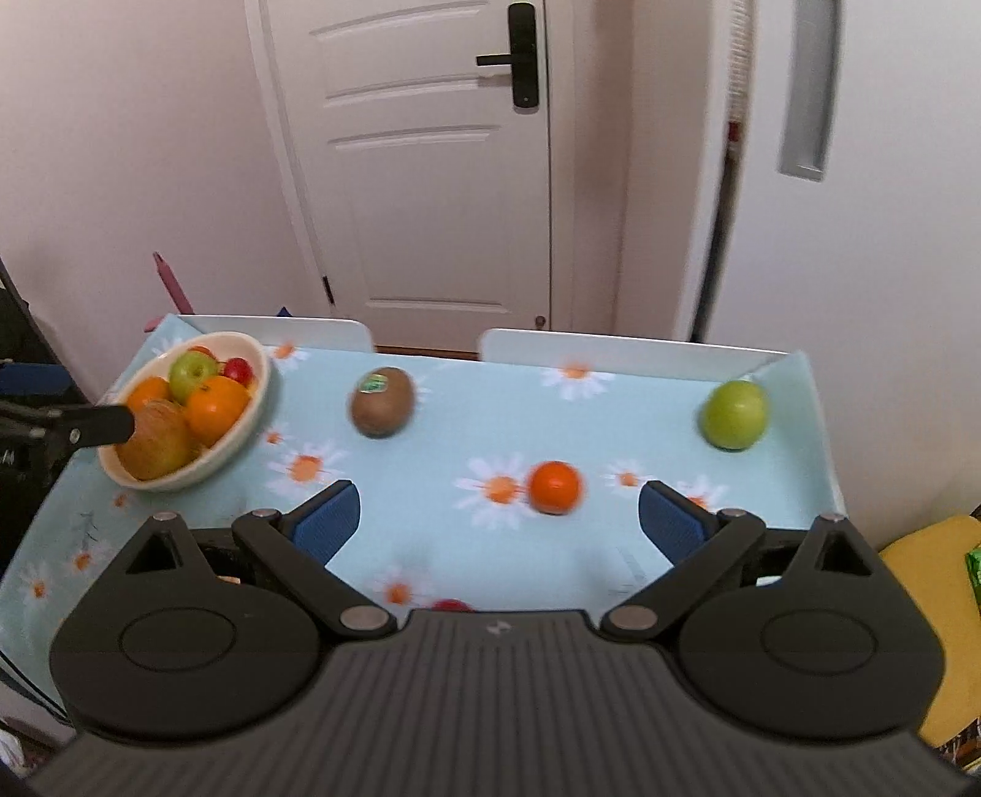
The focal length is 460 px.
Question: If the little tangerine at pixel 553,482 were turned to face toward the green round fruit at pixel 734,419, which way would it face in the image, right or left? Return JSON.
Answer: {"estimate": "right"}

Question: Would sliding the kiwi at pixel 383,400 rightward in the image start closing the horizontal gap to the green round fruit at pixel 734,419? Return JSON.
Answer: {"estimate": "yes"}

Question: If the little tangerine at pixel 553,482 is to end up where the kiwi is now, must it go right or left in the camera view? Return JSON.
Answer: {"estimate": "left"}

